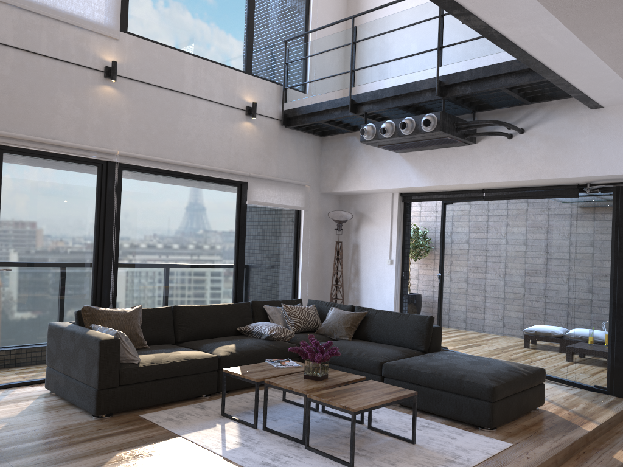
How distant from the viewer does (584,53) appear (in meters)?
3.60

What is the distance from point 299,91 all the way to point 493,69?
2.48 metres

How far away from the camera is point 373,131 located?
5700 mm

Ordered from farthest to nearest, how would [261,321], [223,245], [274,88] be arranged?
[274,88] → [223,245] → [261,321]

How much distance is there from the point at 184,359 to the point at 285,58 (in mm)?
3998

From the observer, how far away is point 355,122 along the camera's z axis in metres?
6.58

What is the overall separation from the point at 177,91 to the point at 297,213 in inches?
86.9

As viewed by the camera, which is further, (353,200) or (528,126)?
(353,200)

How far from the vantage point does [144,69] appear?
211 inches

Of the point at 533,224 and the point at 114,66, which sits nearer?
the point at 114,66

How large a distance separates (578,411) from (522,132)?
2638 mm

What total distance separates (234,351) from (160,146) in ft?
7.41

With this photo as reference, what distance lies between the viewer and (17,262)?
4.64 metres

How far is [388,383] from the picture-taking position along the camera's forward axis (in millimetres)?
4555

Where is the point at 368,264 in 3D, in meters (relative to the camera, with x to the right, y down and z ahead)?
(0.75, 0.30, 7.11)

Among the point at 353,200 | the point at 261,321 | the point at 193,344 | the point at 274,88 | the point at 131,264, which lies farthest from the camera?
the point at 353,200

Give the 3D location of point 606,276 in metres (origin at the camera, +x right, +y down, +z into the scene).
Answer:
(2.90, 0.34, 5.31)

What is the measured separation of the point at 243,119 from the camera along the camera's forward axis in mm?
6272

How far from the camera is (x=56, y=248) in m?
4.87

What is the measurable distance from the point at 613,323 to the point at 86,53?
5573 mm

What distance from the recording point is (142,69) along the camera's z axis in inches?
211

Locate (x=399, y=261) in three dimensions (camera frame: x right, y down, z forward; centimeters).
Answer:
(112, 25, 687)

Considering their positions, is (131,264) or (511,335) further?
(511,335)
